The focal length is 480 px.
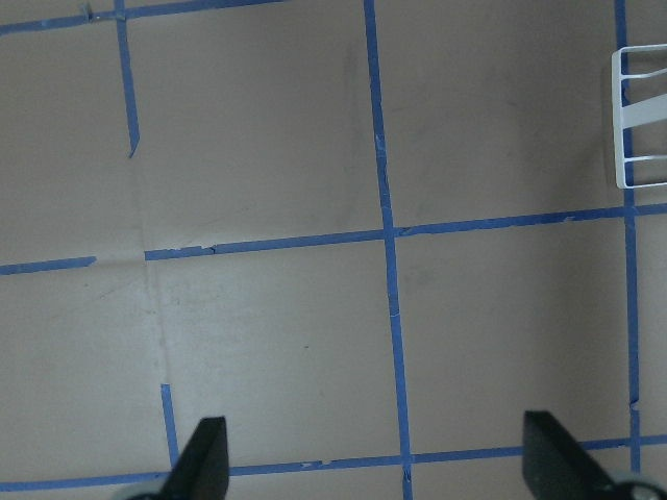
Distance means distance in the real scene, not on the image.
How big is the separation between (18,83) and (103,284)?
21.9 centimetres

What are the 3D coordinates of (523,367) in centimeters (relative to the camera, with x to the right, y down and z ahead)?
(19.4, 12.1, 49.9)

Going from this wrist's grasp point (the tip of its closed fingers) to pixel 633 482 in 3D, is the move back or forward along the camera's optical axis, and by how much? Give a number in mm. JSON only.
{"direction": "back", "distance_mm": 55}

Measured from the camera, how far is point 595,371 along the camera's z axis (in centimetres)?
49.8

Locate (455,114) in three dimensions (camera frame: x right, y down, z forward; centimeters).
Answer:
(11.8, -13.3, 47.5)

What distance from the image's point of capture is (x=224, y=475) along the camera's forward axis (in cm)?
14.2

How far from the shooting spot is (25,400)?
52.0 centimetres

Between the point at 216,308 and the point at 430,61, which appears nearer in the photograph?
the point at 430,61

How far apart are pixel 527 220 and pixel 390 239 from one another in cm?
13.8

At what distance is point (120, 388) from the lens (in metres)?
0.515

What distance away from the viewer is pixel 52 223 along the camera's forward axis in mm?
499

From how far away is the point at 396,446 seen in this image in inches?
20.18

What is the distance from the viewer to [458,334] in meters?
0.498

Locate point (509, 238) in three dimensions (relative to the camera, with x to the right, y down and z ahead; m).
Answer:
(0.174, -0.012, 0.486)

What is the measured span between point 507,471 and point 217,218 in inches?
15.85

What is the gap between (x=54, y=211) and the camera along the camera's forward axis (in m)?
0.498

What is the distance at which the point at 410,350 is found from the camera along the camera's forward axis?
1.645ft

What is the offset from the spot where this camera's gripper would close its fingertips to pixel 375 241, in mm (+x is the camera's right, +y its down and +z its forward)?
(29, -67, 330)

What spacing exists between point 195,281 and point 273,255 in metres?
0.086

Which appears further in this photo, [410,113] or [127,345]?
[127,345]

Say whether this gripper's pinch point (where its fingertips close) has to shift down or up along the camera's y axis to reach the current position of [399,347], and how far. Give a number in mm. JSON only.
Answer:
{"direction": "down", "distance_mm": 43}

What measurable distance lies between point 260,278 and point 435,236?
183 millimetres

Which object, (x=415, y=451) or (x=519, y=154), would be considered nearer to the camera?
(x=519, y=154)

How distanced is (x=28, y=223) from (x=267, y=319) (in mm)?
266

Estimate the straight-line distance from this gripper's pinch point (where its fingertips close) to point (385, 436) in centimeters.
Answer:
38.1
